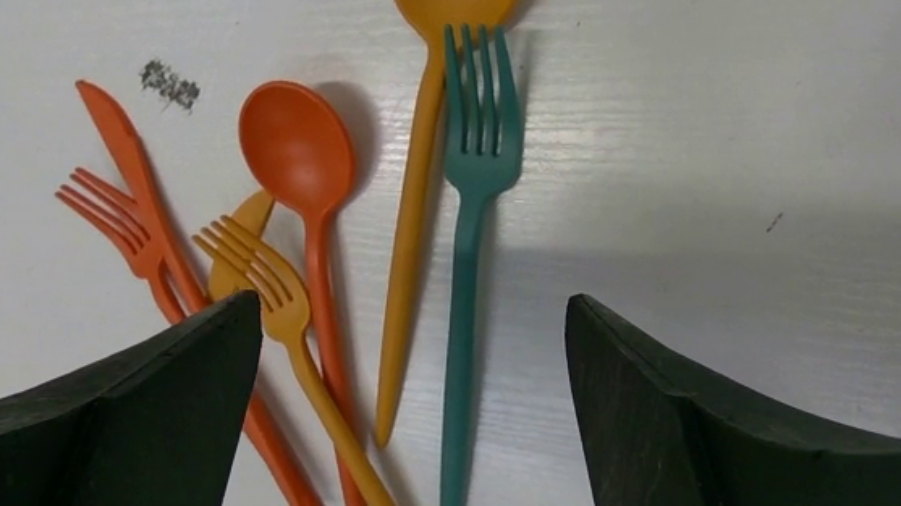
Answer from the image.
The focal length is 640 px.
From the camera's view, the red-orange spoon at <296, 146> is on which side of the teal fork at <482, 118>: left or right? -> left
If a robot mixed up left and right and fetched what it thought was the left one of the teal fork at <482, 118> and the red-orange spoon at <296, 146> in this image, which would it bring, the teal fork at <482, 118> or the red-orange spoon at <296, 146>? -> the teal fork
